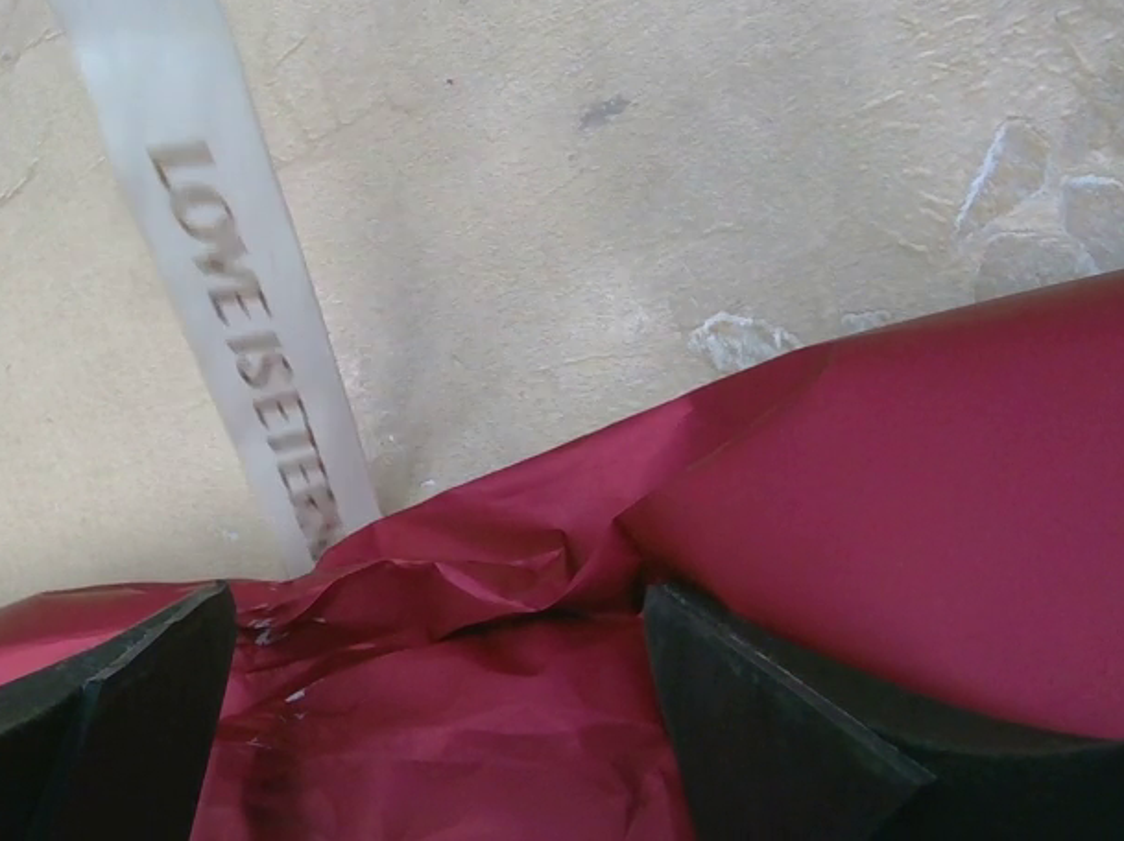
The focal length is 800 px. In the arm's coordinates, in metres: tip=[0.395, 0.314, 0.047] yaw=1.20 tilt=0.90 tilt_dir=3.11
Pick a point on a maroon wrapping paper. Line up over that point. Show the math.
Maroon wrapping paper: at (875, 532)
Going straight down, the gripper lands at: (457, 598)
Gap right in the picture ≈ 0.071 m
Gap up in the picture ≈ 0.015 m
Picture right, in the arm's axes = (cos(yaw), sin(yaw)) = (cos(1.20), sin(1.20)) = (0.362, 0.932)
Picture up, in the arm's axes = (-sin(yaw), cos(yaw)) = (-0.932, 0.362)
Move = gap right × picture right + gap up × picture up = 0.071 × (0.362, 0.932) + 0.015 × (-0.932, 0.362) = (0.012, 0.072) m
Goal = tip + move = (0.395, 0.314) + (0.012, 0.072) = (0.407, 0.386) m
Length of the move = √(0.012² + 0.072²) = 0.073 m
Lined up already (within 0.02 m)? 0.073 ≥ 0.02, so no
